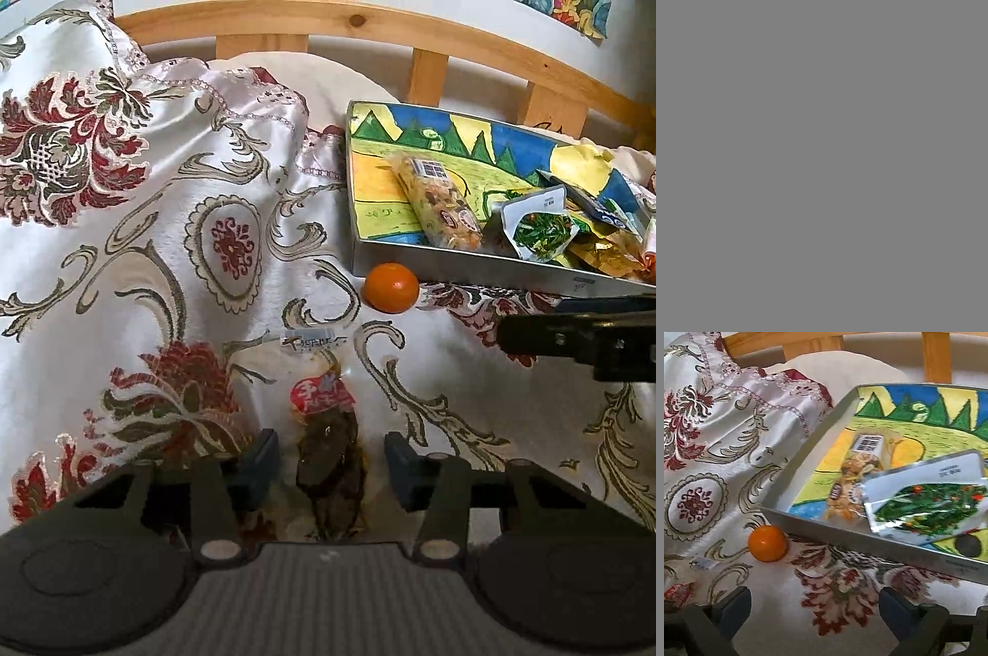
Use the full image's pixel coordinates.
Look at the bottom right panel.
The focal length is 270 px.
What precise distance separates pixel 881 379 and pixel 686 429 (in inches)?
12.08

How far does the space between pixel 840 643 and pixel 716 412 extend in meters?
0.353

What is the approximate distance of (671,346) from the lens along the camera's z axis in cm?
39.5

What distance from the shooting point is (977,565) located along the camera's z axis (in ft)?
0.500

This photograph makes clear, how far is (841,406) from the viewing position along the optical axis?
14.23 inches

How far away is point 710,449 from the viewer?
0.311 m

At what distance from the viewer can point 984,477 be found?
18.3 cm

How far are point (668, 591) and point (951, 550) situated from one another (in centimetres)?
24.7

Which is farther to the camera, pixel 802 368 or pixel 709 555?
pixel 802 368

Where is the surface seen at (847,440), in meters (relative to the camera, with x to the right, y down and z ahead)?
(0.028, -0.069, 0.344)

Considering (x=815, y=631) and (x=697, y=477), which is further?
(x=697, y=477)

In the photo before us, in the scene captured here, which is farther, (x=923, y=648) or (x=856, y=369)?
(x=856, y=369)

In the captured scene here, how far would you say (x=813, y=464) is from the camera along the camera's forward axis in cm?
31.5

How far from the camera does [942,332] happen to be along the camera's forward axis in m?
0.344

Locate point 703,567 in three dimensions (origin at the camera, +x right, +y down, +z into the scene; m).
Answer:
(-0.114, 0.066, 0.228)

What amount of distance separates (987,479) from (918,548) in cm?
8.1

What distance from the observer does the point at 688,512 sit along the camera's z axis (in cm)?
26.0

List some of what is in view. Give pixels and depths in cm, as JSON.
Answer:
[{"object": "orange", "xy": [768, 543], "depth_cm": 22.1}, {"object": "green vegetable pack", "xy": [928, 501], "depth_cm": 18.7}, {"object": "metal tray", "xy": [848, 543], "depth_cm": 20.9}, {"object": "pillow", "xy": [841, 370], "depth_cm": 41.5}]
